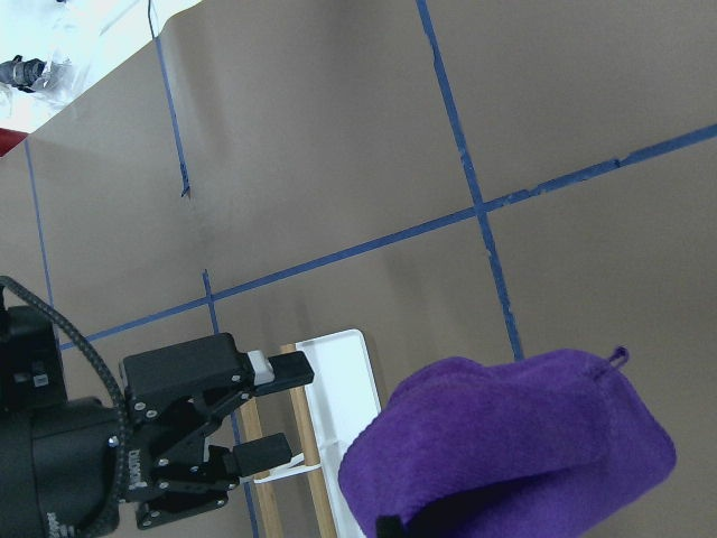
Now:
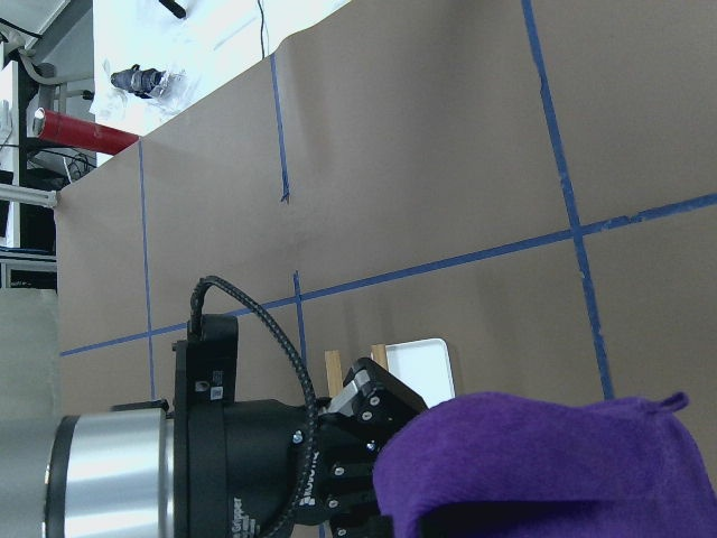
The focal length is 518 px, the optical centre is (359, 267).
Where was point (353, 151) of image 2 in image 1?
[251, 138]
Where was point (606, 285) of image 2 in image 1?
[512, 261]
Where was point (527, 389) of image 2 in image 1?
hidden
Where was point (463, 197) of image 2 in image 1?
[366, 180]
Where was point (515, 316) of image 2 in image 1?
[428, 300]
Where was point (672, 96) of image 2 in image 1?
[562, 62]
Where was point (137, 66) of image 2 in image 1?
[19, 57]
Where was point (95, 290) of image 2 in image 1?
out of view
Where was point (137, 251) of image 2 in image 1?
[36, 261]
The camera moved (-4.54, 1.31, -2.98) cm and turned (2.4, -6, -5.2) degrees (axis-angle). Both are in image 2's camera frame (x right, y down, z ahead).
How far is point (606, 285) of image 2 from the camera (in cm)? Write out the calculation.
Same point in image 1: (512, 261)
Lens distortion: small
With the camera's turn undone = (512, 261) rotated by (-2.4, 6, 5.2) degrees = (572, 300)
Disparity in x = 572 − 606 = -34 px
Pixels from centre = 572 − 359 = 213 px
Depth = (focal length × move right − pixels from centre × move ahead) / disparity = (518 × (-4.54) − 213 × (-2.98)) / (-34) = (-2351.72 − (-634.74)) / (-34) = -1716.98 / (-34) = 50.5 cm
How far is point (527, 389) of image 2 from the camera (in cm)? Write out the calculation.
Same point in image 1: hidden, so can't triangulate
Depth by eye ≈ 55.4 cm
